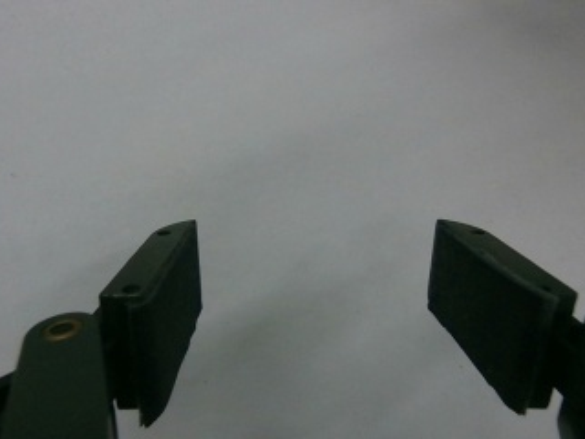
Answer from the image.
How far is point (505,37) from point (326,421) in inches? Digits only.
8.0
Please tell me the depth of point (231,107) as seen from the camera. Give it in inches. Digits only.
7.0
Checking: how far is point (326,421) from my camera right now in inches? Digits only.
4.6
Is point (505,37) set back farther from the camera than point (21,306)? Write 1 for yes and 0 for no.
1
Okay, how far behind point (379,247) does point (205,130) sit in inches? Digits only.
0.9
